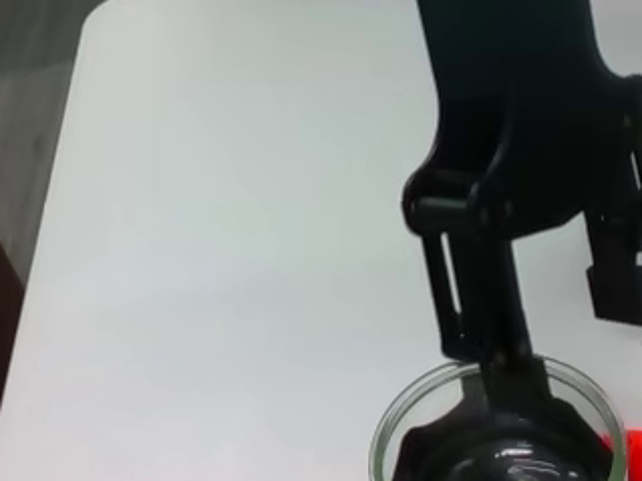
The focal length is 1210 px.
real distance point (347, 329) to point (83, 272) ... 130 millimeters.
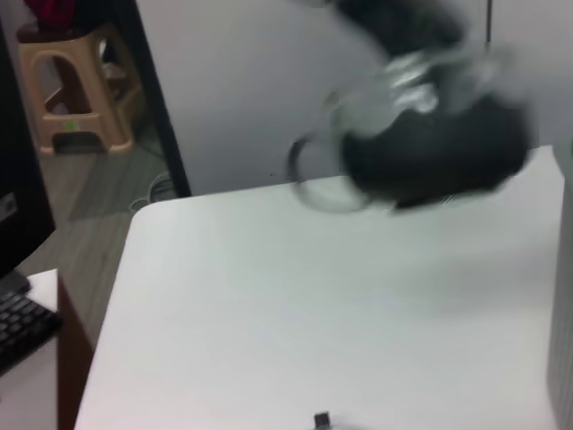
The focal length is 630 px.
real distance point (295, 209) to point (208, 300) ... 149 millimeters.
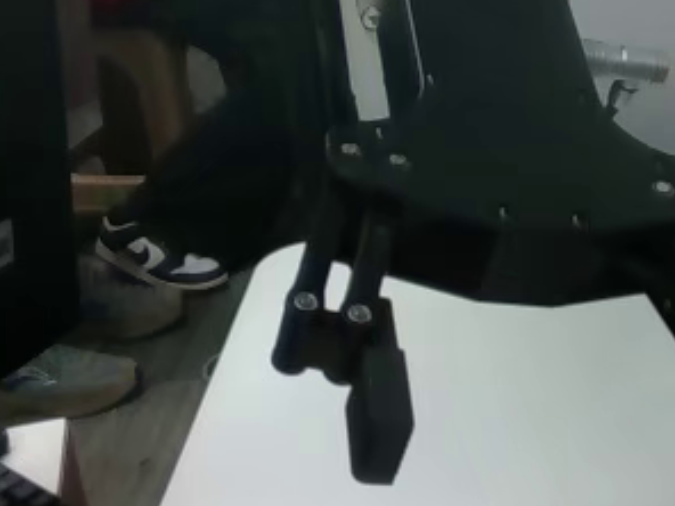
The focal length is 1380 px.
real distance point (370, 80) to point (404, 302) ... 207 millimeters.
